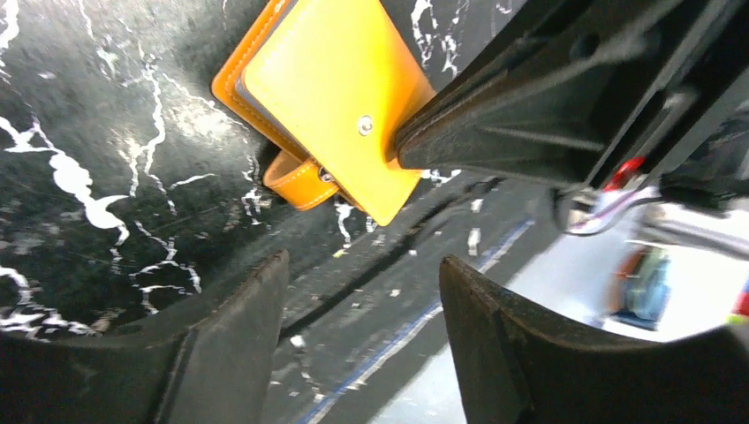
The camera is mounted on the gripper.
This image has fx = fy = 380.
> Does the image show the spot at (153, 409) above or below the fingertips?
below
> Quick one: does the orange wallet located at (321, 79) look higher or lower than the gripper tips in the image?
higher
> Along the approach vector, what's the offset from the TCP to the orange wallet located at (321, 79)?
4.3 centimeters
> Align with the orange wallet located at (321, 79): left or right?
left
